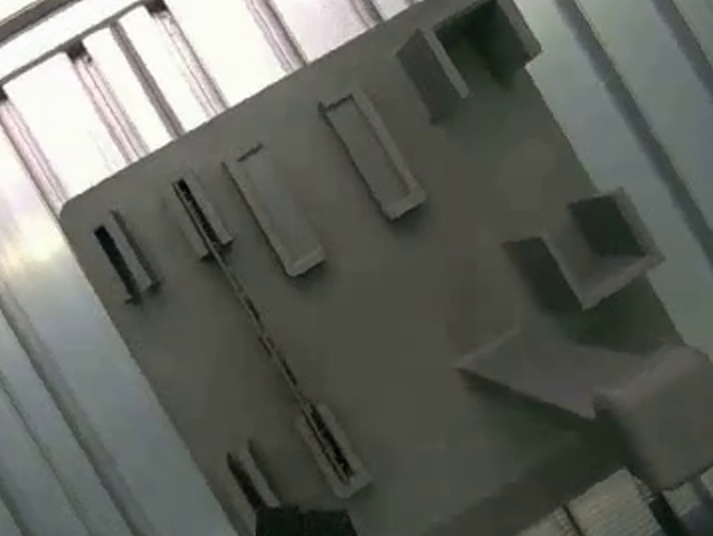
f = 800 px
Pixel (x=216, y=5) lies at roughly 33.6cm from the camera.
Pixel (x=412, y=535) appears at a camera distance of 34.3cm.
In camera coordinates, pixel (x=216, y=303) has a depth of 32.9cm.
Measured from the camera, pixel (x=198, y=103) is 33.5cm away.
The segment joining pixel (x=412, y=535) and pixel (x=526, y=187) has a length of 15.5cm.
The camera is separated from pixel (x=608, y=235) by 33.6cm.
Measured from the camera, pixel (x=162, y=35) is 33.4cm away.
